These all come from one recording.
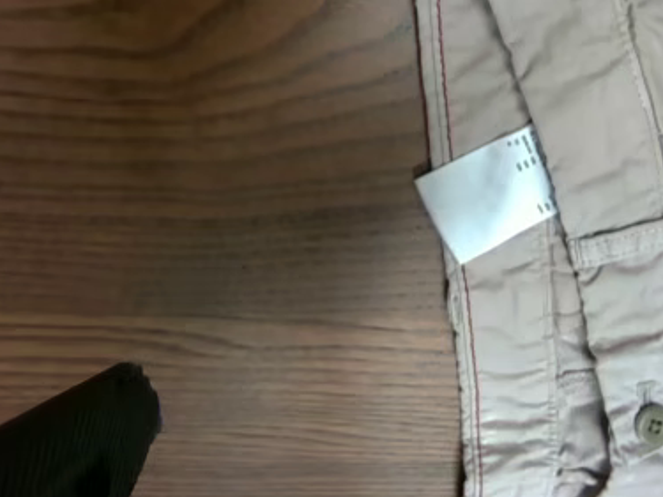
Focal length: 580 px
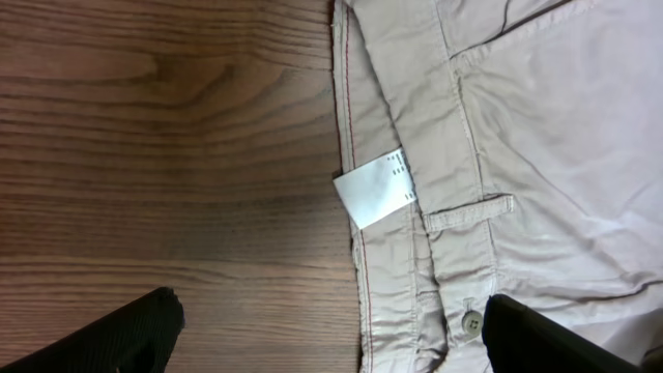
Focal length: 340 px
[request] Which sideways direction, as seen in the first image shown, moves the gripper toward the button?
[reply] right
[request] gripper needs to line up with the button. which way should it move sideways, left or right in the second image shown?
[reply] right
